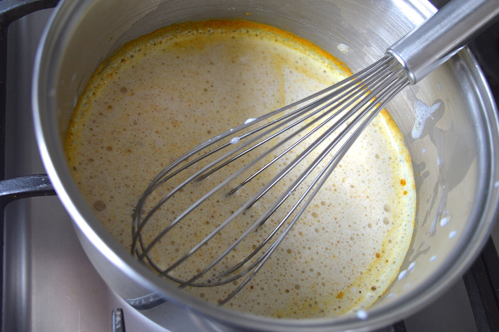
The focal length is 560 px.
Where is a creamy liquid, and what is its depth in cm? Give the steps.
Position in the image: (220, 100)
Endpoints: (97, 70), (399, 267)
Size in the image = √((399 - 97)² + (267 - 70)²) = 361 px
Actual size ≈ 17.1 cm
Depth = focal length · actual size / size in the image = 560 · 17.1 / 361 = 26.5 cm
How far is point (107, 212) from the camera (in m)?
0.24
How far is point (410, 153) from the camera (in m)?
0.29
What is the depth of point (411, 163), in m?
0.29
